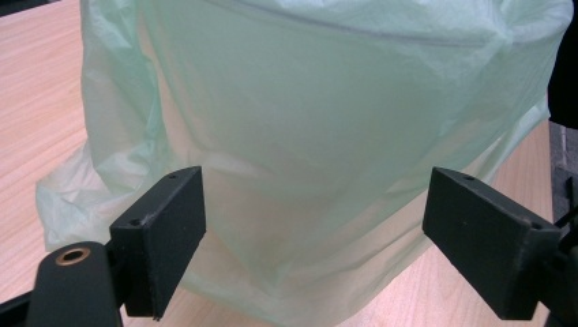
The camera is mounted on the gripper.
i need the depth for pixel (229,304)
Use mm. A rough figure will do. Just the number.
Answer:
168
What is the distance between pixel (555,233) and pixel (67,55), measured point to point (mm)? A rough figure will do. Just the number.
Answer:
408
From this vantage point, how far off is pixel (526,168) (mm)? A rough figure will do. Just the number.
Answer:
270
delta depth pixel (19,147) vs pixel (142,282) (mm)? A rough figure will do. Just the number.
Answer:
166
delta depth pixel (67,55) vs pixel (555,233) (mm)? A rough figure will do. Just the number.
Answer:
250
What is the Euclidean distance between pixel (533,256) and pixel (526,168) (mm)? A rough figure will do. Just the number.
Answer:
265
